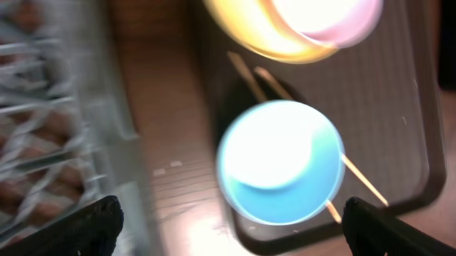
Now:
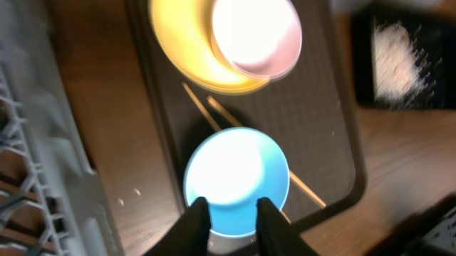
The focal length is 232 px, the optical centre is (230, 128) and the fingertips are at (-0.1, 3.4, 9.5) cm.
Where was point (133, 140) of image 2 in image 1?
[177, 108]
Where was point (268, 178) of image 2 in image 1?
[316, 164]
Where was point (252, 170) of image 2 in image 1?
[300, 154]
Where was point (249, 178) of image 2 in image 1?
[295, 163]
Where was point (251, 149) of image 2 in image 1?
[300, 128]
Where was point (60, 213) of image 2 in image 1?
[102, 173]
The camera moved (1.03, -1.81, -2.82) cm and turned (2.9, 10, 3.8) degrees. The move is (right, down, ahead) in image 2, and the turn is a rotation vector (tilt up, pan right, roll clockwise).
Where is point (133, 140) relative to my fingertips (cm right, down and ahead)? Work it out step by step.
Match in image 1: (177, 108)
Lens distortion: small
Without the rotation = (177, 108) rotated by (-2.9, -10, -3.8) degrees = (131, 124)
Shift in y = 124 - 140 = -16 px
Pixels from centre = 124 - 128 = -4 px
Depth = (focal length * move down - pixels from centre * move ahead) / shift = (232 * (-1.81) - (-4) * (-2.82)) / (-16) = (-419.92 - 11.28) / (-16) = -431.2 / (-16) = 26.9 cm
Right of the camera = (x - centre x) * depth / focal length = (133 - 230) * 26.9 / 232 = -11.2 cm
Down from the camera = (y - centre y) * depth / focal length = (140 - 128) * 26.9 / 232 = 1.4 cm
Offset = (right, down, depth) - fingertips = (-11.2, 1.4, 26.9) - (-0.1, 3.4, 9.5) = (-11.1, -2.0, 17.4) cm
Between the fingers? no
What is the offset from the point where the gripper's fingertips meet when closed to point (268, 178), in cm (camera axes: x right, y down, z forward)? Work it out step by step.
Match in image 1: (316, 164)
Lens distortion: small
Without the rotation = (316, 164) rotated by (-2.9, -10, -3.8) degrees = (275, 170)
Shift in y = 170 - 178 = -8 px, too small to triangulate
Depth ~ 28.3 cm
Right of the camera = (x - centre x) * depth / focal length = (268 - 230) * 28.3 / 232 = 4.6 cm
Down from the camera = (y - centre y) * depth / focal length = (178 - 128) * 28.3 / 232 = 6.1 cm
Offset = (right, down, depth) - fingertips = (4.6, 6.1, 28.3) - (-0.1, 3.4, 9.5) = (4.7, 2.7, 18.8) cm
Between the fingers? no
